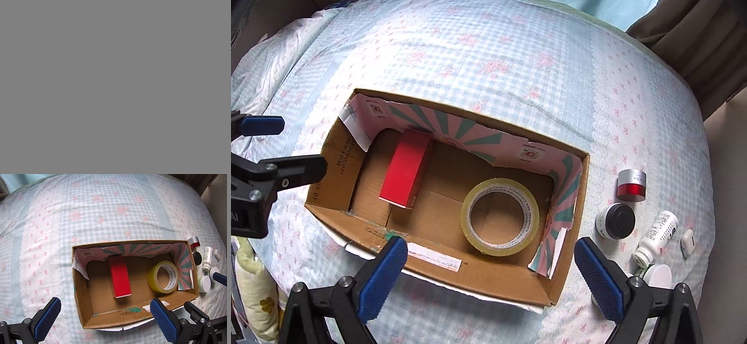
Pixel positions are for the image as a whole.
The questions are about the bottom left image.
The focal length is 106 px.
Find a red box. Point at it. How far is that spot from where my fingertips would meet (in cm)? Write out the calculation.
Where the fingertips would meet: at (105, 296), depth ≈ 13.1 cm
Red box: at (120, 280), depth ≈ 26.1 cm
Ahead = object depth - fingertip depth = 26.1 - 13.1 = 13.0 cm
Right of the fingertips ≈ 3.7 cm
Down from the fingertips ≈ -0.6 cm
Total distance = sqrt(ahead^2 + right^2 + down^2) = sqrt(13.0^2 + 3.7^2 + (-0.6)^2) = 13.5 cm
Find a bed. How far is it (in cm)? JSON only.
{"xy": [89, 215], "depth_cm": 33.2}
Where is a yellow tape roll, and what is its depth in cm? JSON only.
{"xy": [163, 276], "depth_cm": 30.9}
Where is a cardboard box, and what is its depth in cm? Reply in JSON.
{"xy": [85, 301], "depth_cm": 23.6}
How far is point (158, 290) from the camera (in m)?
0.266
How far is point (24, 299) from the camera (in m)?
0.277
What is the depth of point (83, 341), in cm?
26.4
